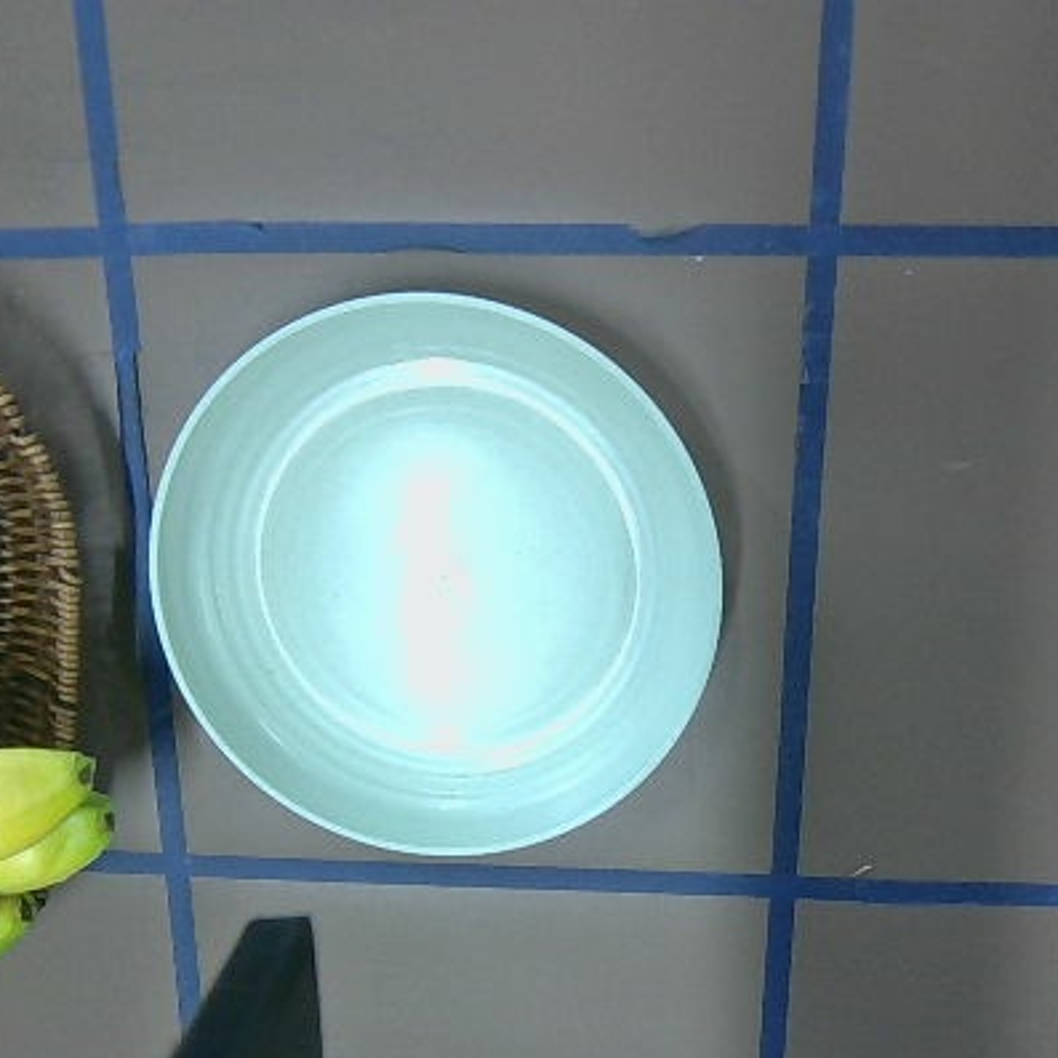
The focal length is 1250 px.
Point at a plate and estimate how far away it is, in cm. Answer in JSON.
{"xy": [438, 547], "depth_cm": 44.1}
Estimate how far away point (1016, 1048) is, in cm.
49.5
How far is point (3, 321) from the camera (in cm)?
43.5
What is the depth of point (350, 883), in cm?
49.2
